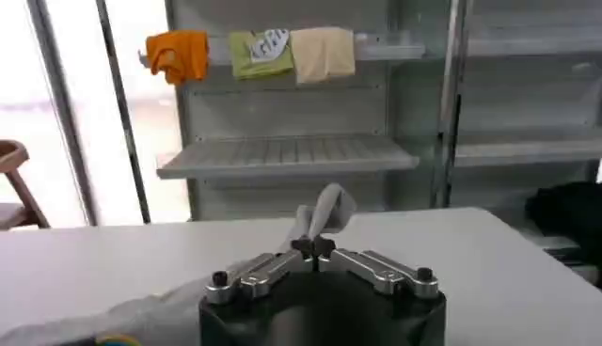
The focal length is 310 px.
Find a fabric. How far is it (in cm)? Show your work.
Location: (260, 51)
Opposite edges: (231, 56), (289, 49)
Size in the image = √((289 − 231)² + (56 − 49)²) = 58 px
Real size ≈ 17.9 cm
Depth = focal length × real size ÷ size in the image = 310 × 17.9 ÷ 58 = 95.7 cm
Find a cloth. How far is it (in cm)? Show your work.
Location: (176, 48)
Opposite edges: (148, 59), (207, 54)
Size in the image = √((207 − 148)² + (59 − 54)²) = 59 px
Real size ≈ 18.4 cm
Depth = focal length × real size ÷ size in the image = 310 × 18.4 ÷ 59 = 96.7 cm
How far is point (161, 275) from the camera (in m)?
0.403
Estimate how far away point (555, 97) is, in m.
1.402
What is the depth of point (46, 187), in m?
1.761
